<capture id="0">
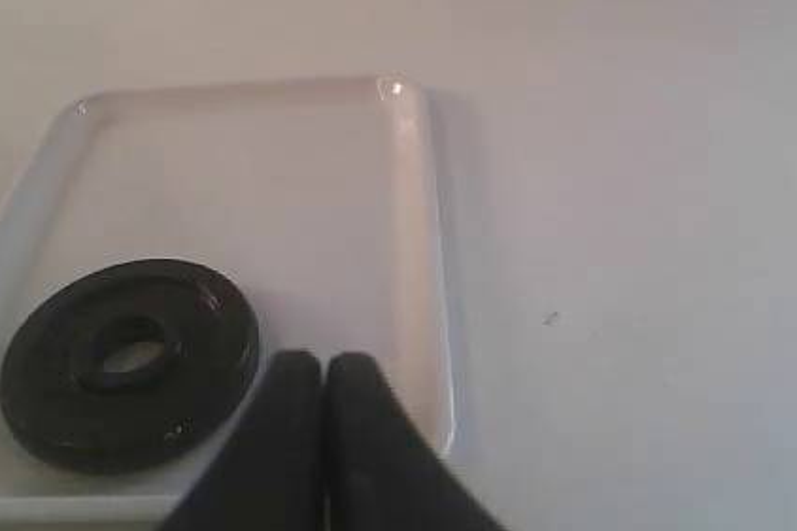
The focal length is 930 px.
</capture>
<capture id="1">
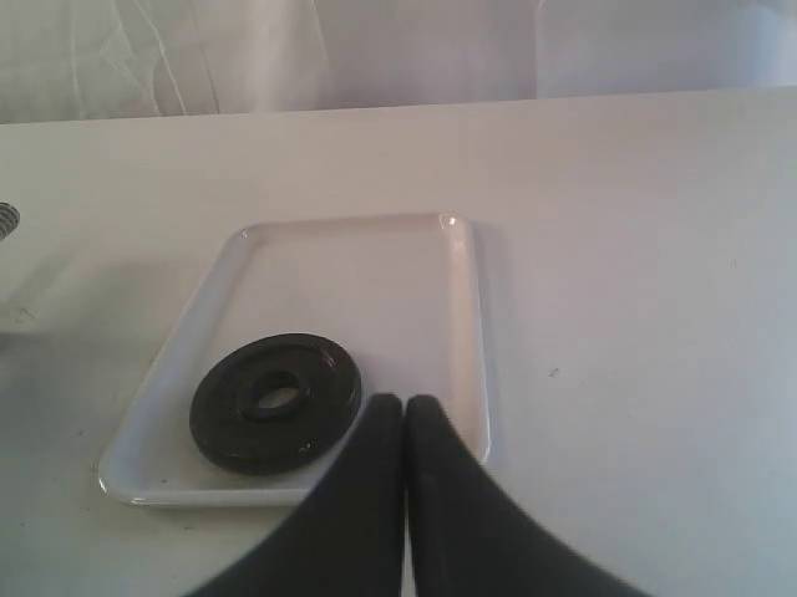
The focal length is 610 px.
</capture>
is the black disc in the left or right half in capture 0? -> left
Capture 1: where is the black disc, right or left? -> left
